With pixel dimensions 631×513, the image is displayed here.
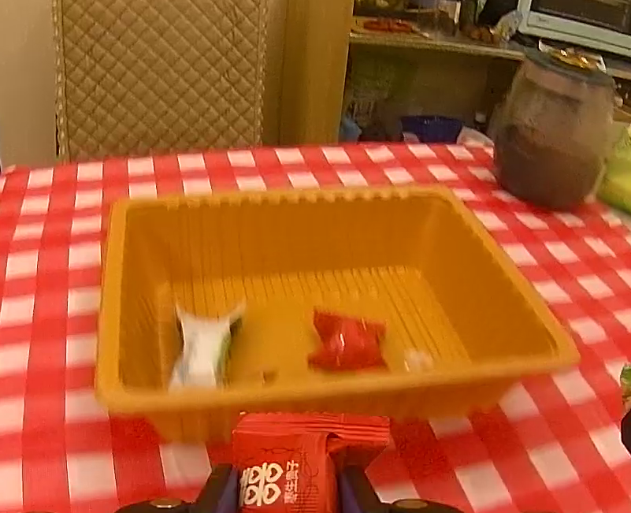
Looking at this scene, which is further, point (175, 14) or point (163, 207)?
point (175, 14)

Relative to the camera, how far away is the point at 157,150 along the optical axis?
47.13 inches

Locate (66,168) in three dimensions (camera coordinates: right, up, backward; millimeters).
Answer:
(-269, 102, -598)

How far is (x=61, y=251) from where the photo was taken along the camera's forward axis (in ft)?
1.533

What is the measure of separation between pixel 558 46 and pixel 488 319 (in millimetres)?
1070

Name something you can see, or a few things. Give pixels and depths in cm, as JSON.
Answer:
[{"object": "orange tray", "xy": [496, 262], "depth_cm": 40.2}, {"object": "red snack packet", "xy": [283, 507], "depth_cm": 12.7}]

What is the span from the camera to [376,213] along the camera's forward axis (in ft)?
1.547

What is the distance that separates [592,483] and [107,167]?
545mm

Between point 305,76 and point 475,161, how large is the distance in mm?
642

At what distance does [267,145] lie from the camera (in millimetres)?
1474

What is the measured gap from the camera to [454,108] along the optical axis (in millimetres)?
1556

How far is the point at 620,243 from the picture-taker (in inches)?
22.91

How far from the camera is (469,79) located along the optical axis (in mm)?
1531

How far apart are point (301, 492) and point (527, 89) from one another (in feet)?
1.847

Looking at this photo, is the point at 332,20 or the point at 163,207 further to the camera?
the point at 332,20

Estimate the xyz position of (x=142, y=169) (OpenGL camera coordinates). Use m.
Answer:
(-0.184, 0.097, -0.608)

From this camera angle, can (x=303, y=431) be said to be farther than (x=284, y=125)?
No

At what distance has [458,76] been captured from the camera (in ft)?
4.984
